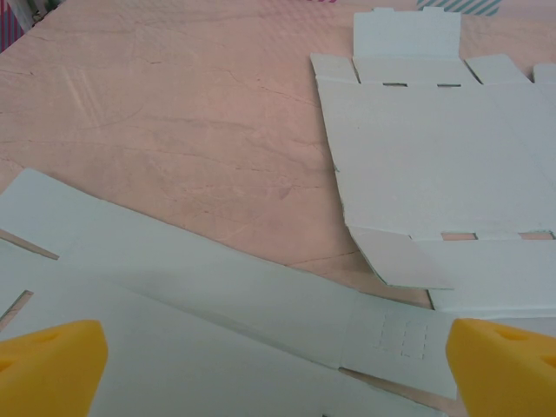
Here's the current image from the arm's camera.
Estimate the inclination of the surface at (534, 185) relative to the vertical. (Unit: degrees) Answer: 90
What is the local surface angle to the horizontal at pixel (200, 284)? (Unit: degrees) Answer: 1
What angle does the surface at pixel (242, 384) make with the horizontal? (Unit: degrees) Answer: 1
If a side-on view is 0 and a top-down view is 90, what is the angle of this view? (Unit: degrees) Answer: 52
